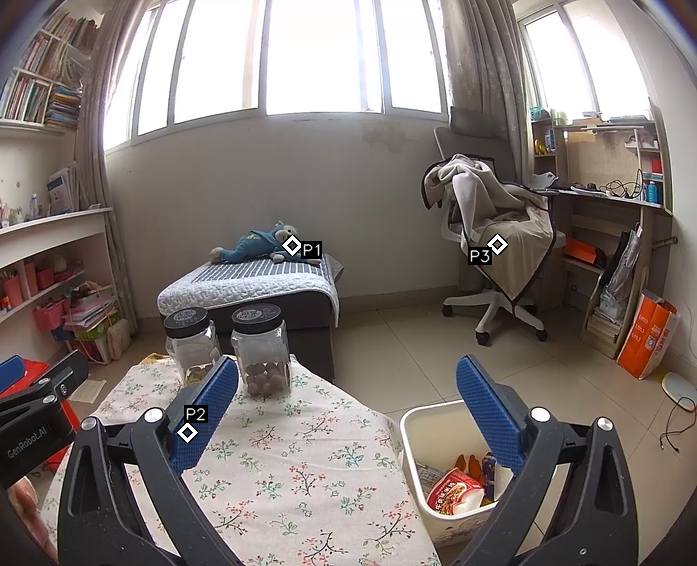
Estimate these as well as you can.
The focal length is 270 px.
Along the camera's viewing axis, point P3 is 34.1in out.
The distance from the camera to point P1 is 41.7in.
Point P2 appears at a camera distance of 2.7in.
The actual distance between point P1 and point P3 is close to 31.0in.
